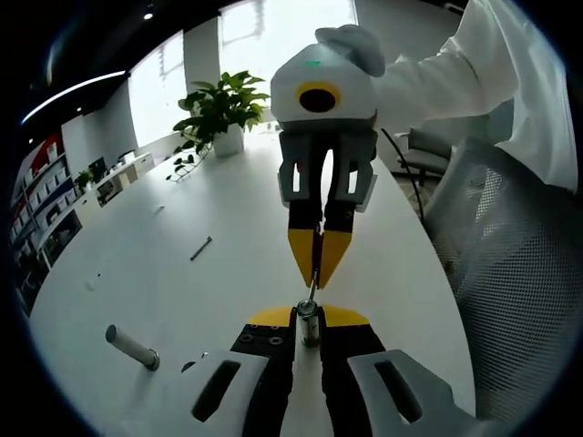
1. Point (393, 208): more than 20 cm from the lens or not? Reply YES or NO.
YES.
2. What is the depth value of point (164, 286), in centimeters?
Approx. 20.2 cm.
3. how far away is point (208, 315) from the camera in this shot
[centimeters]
Approx. 17.3 cm.
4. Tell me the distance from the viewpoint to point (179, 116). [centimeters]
Approx. 228.3 cm.
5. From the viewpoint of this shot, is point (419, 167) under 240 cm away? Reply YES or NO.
YES.
